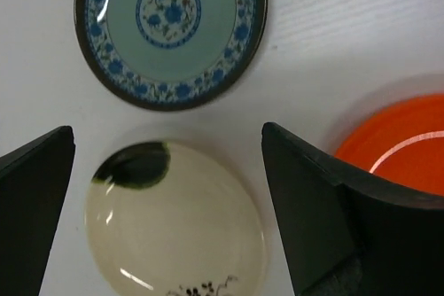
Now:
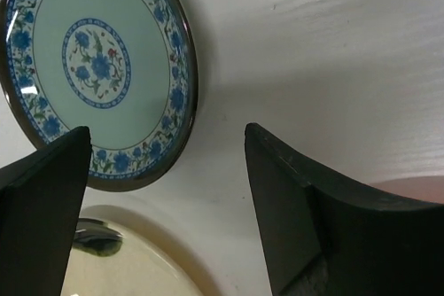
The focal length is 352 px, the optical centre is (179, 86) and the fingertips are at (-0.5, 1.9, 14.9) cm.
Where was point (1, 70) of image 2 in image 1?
[77, 16]
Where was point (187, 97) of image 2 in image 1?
[253, 28]
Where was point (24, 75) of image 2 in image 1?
[95, 24]
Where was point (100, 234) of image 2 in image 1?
[153, 160]
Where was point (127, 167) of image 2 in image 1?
[188, 93]
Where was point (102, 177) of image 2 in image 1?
[165, 103]
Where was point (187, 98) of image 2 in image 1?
[252, 29]
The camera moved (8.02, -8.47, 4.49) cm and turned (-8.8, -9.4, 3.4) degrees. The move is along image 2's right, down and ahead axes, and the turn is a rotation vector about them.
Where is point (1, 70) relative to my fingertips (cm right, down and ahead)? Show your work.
In image 1: (77, 16)
Lens distortion: small
Corrected for the turn = (77, 16) rotated by (8.8, 9.4, -3.4) degrees = (129, -34)
Disparity in x = 129 - 1 = 128 px
Pixels from centre = 129 - 179 = -50 px
Depth = (focal length * move right - pixels from centre * move ahead) / disparity = (352 * 8.02 - (-50) * 4.49) / 128 = (2823.04 - (-224.5)) / 128 = 3047.54 / 128 = 23.8 cm
Right of the camera: about -12.2 cm
Down from the camera: about -1.1 cm
From the fingertips = (right, down, depth) - fingertips = (-12.2, -1.1, 23.8) - (-0.5, 1.9, 14.9) = (-11.7, -3.0, 8.9) cm
If I closed now, would that point be between the fingertips? no
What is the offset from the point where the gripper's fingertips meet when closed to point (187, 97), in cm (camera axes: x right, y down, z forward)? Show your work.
In image 1: (253, 28)
Lens distortion: small
Corrected for the turn = (253, 28) rotated by (8.8, 9.4, -3.4) degrees = (315, -41)
Disparity in y = -41 - 97 = -138 px
Pixels from centre = -41 - 86 = -127 px
Depth = (focal length * move down - pixels from centre * move ahead) / disparity = (352 * (-8.47) - (-127) * 4.49) / (-138) = (-2981.44 - (-570.23)) / (-138) = -2411.21 / (-138) = 17.5 cm
Right of the camera = (x - centre x) * depth / focal length = (187 - 179) * 17.5 / 352 = 0.4 cm
Down from the camera = (y - centre y) * depth / focal length = (97 - 86) * 17.5 / 352 = 0.5 cm
From the fingertips = (right, down, depth) - fingertips = (0.4, 0.5, 17.5) - (-0.5, 1.9, 14.9) = (0.9, -1.4, 2.6) cm
If I closed now, would that point be between the fingertips? no
